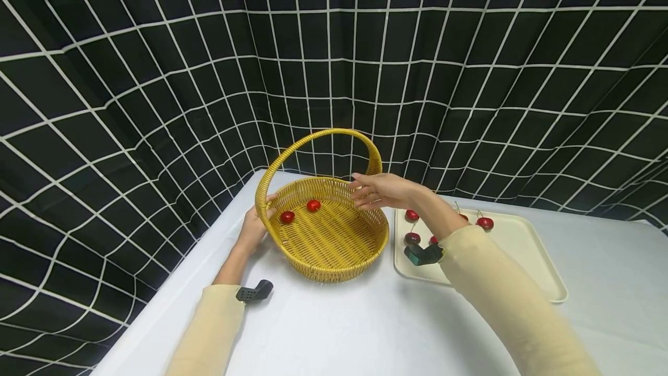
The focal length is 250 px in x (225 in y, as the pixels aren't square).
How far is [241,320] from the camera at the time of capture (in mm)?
390

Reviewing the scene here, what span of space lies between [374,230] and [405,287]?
0.143 meters

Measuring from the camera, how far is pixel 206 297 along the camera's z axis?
386 mm

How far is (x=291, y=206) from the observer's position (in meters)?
0.605

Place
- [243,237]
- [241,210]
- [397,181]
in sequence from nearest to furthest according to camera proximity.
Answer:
1. [397,181]
2. [243,237]
3. [241,210]

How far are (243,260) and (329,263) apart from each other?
165 mm

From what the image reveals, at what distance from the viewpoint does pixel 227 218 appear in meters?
0.602

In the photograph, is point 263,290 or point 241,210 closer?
point 263,290

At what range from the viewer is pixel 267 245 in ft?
1.762

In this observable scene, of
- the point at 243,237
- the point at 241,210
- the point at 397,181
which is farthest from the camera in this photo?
the point at 241,210

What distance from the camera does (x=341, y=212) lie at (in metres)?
0.603

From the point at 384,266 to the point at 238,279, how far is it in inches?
10.86

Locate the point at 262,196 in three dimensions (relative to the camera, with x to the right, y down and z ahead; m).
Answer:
(-0.097, 0.014, 0.367)

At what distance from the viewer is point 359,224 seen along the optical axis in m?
0.574

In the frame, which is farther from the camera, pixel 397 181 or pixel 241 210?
pixel 241 210

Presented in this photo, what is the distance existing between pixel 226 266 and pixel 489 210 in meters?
0.581

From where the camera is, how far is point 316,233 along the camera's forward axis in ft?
1.831

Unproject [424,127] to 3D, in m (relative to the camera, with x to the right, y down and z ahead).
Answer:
(0.215, -0.150, 0.554)

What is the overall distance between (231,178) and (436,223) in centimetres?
56.8

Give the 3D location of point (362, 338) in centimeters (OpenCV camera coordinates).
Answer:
(5.4, 26.5, 39.4)

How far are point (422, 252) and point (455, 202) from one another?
0.289 m

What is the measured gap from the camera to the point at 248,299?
41.1 cm
